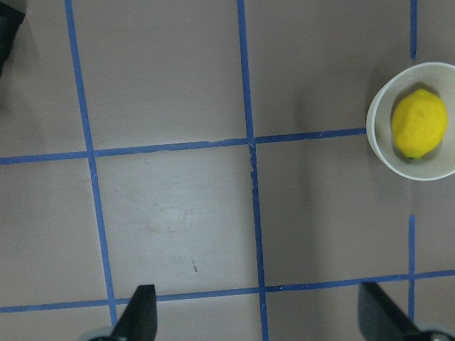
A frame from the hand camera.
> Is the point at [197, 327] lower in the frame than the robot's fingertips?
yes
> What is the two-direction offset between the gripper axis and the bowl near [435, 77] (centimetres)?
right 26.2 centimetres and up 15.1 centimetres
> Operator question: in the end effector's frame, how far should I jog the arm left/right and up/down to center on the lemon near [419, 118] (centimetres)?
right 23.4 centimetres and up 9.5 centimetres
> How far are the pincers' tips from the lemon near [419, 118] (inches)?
15.0 inches
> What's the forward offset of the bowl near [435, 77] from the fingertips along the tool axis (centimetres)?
30.2 centimetres
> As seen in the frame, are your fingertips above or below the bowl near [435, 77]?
below
